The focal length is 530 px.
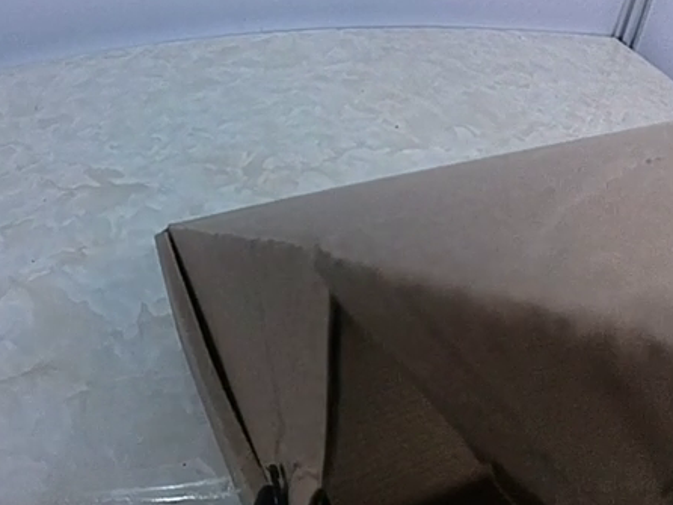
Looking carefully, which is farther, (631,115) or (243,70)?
(631,115)

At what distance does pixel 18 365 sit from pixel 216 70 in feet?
0.990

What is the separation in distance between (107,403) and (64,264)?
0.091m

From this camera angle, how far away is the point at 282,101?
0.398m

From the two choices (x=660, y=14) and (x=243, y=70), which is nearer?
(x=243, y=70)

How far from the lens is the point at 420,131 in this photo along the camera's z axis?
0.389m

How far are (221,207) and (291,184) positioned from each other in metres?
0.048

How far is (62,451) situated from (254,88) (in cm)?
31.1

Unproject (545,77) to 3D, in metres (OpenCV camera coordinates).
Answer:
(0.217, -0.176, 0.499)

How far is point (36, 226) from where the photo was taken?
10.94 inches

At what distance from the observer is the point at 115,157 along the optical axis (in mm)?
330

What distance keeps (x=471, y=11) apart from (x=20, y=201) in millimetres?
542

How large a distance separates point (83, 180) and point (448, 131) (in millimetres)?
265

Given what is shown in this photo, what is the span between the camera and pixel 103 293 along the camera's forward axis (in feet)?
0.828

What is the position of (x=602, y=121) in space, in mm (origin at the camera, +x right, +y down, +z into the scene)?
(253, -121, 451)

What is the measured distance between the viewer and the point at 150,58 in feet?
1.424

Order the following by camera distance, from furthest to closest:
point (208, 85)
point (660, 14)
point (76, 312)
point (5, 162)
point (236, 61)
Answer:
1. point (660, 14)
2. point (236, 61)
3. point (208, 85)
4. point (5, 162)
5. point (76, 312)

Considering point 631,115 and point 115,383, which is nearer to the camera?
point 115,383

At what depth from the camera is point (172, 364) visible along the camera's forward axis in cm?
23.1

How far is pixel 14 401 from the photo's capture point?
0.665 feet

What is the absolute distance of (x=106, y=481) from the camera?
0.187m

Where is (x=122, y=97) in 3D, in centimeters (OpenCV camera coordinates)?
(-16.6, -12.3, 38.3)

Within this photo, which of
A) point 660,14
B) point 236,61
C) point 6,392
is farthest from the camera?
point 660,14
